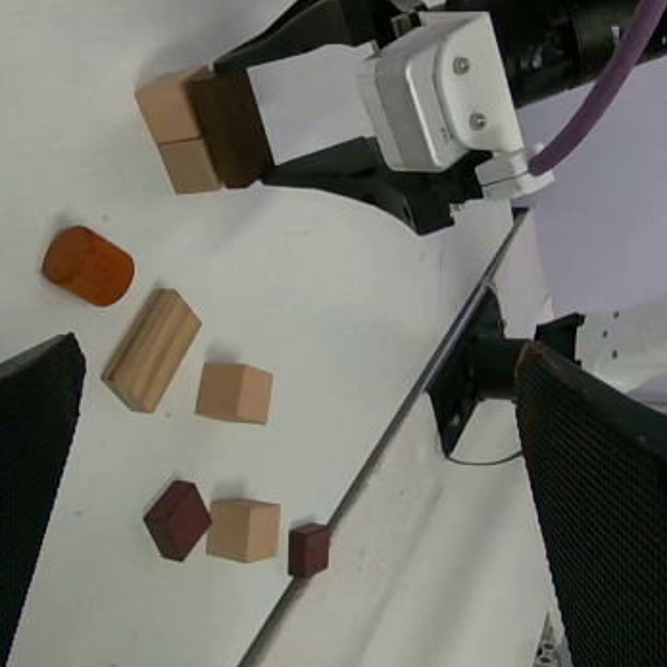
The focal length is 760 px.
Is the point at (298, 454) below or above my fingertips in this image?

below

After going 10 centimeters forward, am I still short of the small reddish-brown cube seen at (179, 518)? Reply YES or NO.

NO

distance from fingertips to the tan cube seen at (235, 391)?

0.279 meters

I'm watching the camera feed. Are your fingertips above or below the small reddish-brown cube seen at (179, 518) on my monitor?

above

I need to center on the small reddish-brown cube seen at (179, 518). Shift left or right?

left

